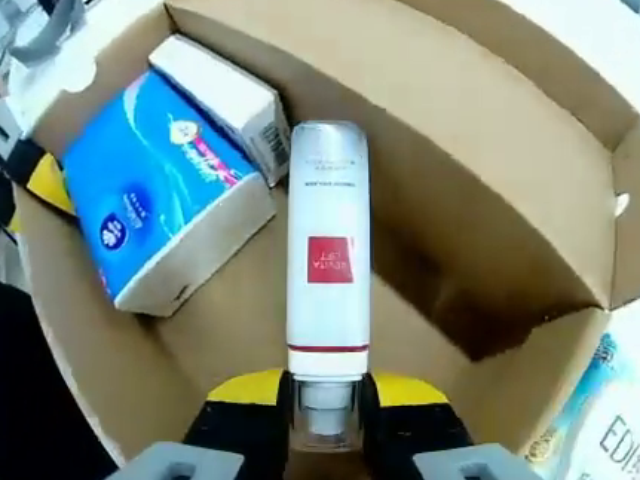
To fit around the white bottle, the fingers should spread 3 cm.
